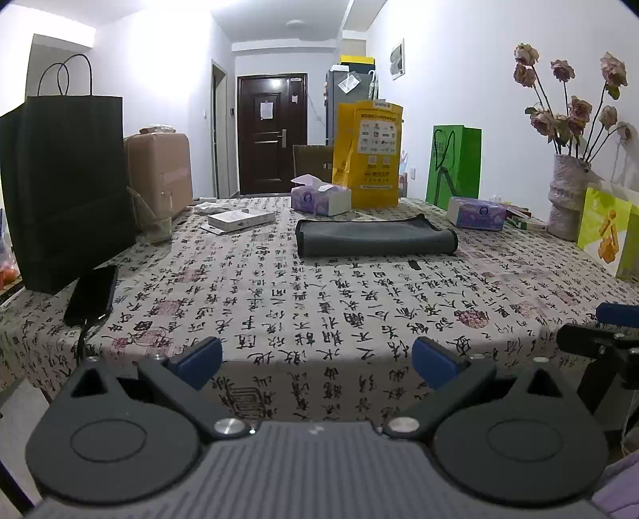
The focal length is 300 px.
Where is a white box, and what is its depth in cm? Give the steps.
Location: (242, 220)
Endpoints: (211, 225), (274, 211)
Span in pixels = √((274 − 211)² + (225 − 211)²) = 65 px
True span ≈ 15.1 cm
Distance from the camera = focal length × true span ÷ span in pixels = 300 × 15.1 ÷ 65 = 69.7 cm
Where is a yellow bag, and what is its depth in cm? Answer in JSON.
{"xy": [370, 154], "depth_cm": 76.3}
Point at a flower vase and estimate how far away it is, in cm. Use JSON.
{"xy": [567, 196], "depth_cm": 59.1}
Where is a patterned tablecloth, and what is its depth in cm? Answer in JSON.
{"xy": [280, 304], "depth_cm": 35.9}
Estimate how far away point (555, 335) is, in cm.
28.3
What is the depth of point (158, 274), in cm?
42.5
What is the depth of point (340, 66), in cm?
285.5
